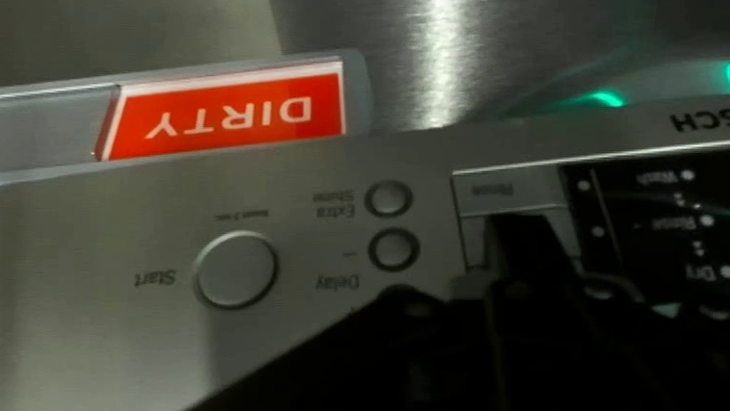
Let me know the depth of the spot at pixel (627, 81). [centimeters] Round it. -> 24 cm or so.
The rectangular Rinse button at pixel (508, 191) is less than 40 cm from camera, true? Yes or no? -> Yes.
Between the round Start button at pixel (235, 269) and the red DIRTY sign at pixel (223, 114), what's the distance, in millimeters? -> Best guess: 72 mm.
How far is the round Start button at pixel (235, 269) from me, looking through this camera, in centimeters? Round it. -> Roughly 19 cm from the viewpoint.
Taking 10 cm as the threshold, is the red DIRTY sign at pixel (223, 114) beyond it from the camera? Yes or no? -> Yes.
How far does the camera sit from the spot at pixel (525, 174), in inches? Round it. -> I'd say 8 in.
